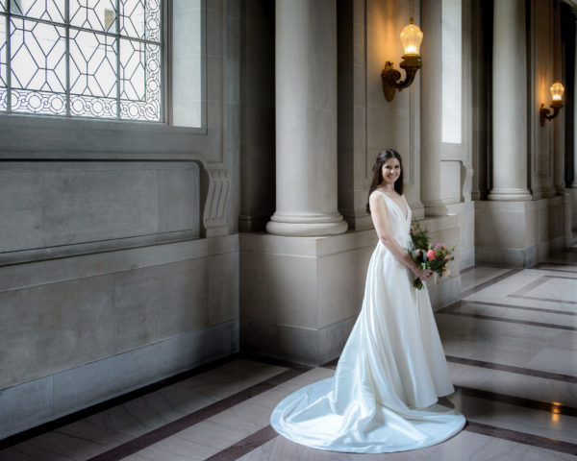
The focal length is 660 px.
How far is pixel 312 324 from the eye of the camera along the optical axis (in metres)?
6.48

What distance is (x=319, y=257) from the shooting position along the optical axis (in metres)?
6.43

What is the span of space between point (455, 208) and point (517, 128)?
92.7 inches

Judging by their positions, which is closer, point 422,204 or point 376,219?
point 376,219

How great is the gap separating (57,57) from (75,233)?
1.48m

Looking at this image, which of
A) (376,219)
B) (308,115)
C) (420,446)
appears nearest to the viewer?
(420,446)

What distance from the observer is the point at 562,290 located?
1034 cm

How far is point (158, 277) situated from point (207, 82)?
1.98 metres

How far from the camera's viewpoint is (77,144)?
5223 millimetres

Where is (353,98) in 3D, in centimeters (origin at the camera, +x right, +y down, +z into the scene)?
(72, -147, 730)

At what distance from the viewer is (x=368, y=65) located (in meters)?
7.56

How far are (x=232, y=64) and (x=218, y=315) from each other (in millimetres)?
2596

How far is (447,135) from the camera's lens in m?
12.6

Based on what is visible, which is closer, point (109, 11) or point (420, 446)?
point (420, 446)

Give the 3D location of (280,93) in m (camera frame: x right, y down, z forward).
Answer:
(-0.08, -1.39, 6.65)

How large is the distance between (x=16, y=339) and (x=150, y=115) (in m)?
2.50

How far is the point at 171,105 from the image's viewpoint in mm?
6520

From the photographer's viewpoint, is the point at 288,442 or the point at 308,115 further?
the point at 308,115

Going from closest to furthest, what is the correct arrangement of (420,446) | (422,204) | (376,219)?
(420,446) < (376,219) < (422,204)

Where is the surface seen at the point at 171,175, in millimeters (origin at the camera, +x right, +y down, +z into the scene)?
(-1100, -520, 6176)

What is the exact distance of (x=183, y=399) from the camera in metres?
5.53

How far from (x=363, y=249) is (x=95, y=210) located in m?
3.01

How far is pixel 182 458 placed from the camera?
436cm
